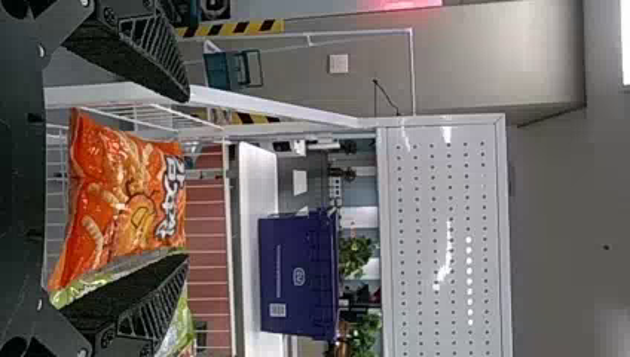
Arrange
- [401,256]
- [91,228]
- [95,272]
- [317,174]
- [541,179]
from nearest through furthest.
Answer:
1. [91,228]
2. [95,272]
3. [401,256]
4. [541,179]
5. [317,174]

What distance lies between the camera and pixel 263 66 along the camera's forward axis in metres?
2.232

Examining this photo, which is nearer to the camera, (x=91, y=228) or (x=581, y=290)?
(x=91, y=228)

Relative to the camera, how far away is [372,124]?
1.497 feet

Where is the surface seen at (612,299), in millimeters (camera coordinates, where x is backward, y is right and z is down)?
(-1796, 1675, 689)

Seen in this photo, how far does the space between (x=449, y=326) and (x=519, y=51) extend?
6.937 feet

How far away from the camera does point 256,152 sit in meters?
1.462

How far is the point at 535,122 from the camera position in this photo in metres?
2.504

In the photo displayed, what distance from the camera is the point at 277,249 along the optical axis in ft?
4.577

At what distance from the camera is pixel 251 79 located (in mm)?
2034

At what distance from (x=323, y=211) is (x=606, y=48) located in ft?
6.222

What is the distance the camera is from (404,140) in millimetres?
475

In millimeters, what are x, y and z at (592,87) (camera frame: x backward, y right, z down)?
(-1915, 1665, -542)

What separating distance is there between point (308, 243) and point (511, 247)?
7.886ft

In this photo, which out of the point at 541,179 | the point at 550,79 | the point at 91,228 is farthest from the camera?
the point at 541,179

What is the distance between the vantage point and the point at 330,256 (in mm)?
1347

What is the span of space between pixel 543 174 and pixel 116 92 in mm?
2872

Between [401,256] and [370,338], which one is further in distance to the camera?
[370,338]

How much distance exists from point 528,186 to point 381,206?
270.8 centimetres

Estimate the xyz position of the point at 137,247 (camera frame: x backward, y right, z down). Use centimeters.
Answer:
(-35.8, -19.9, 7.9)

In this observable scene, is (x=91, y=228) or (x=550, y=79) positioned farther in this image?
(x=550, y=79)

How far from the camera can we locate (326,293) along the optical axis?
1.343m

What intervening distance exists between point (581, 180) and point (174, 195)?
247.8cm
